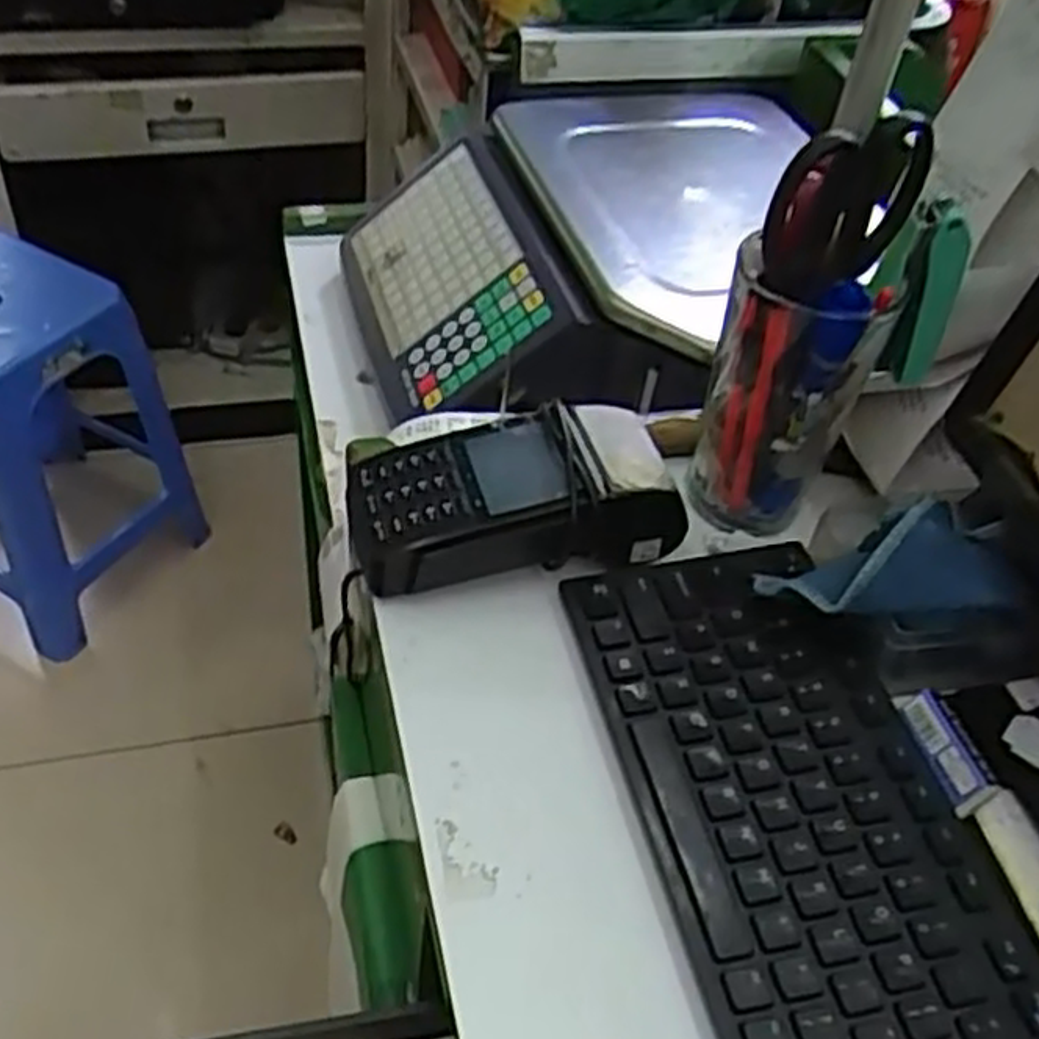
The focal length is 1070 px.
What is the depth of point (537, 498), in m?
0.508
